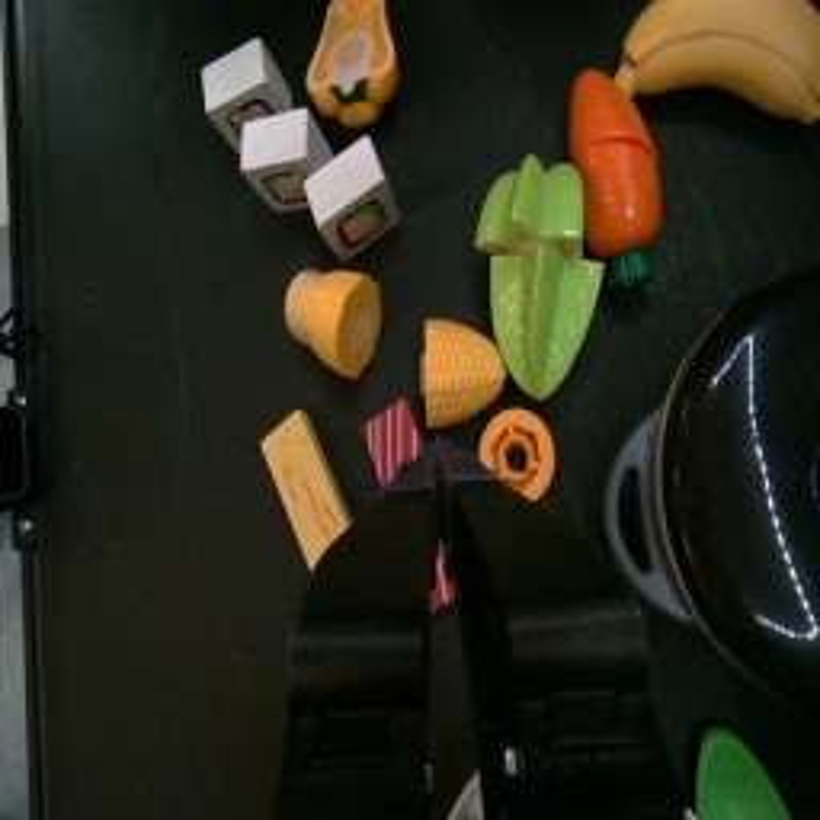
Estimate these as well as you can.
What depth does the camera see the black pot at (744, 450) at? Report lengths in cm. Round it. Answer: roughly 16 centimeters
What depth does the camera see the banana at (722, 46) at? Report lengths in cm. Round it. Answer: roughly 22 centimeters
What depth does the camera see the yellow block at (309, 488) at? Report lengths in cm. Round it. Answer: roughly 25 centimeters
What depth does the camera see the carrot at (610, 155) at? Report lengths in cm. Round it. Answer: roughly 22 centimeters
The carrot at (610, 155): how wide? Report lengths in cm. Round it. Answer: roughly 3 centimeters
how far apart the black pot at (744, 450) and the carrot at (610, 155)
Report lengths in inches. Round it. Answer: roughly 5 inches
